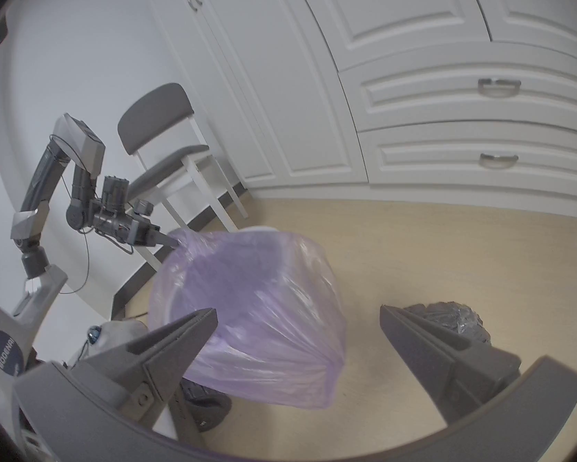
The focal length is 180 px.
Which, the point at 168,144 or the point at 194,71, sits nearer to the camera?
the point at 194,71

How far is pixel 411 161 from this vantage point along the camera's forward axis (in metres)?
0.43

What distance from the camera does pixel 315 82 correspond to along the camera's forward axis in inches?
16.84

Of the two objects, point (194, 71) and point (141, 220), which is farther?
point (194, 71)

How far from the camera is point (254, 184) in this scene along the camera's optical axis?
3.335 ft

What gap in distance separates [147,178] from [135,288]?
2.884 feet

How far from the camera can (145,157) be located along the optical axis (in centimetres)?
83.2

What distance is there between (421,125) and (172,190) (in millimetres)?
719

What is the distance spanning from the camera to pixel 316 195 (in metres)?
0.80

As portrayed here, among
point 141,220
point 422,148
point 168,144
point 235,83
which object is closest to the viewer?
point 141,220

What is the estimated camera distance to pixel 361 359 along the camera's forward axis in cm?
28.0

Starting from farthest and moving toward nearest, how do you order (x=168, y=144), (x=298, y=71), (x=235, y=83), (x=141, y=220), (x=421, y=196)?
(x=168, y=144) > (x=235, y=83) > (x=421, y=196) > (x=298, y=71) > (x=141, y=220)

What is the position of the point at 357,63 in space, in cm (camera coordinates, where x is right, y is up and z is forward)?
(17.4, 42.6, 32.6)

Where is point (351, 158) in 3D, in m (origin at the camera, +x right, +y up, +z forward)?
(0.213, 0.242, 0.552)

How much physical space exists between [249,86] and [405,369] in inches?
36.73

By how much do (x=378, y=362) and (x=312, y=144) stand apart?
2.159 feet

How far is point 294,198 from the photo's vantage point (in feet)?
2.98

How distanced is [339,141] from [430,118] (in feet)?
0.94

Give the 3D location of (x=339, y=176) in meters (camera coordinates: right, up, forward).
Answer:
(0.191, 0.204, 0.636)

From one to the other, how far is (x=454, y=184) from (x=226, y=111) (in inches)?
37.69

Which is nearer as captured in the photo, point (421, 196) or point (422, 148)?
point (422, 148)

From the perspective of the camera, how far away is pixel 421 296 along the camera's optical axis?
0.31 metres

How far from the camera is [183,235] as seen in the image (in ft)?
1.08
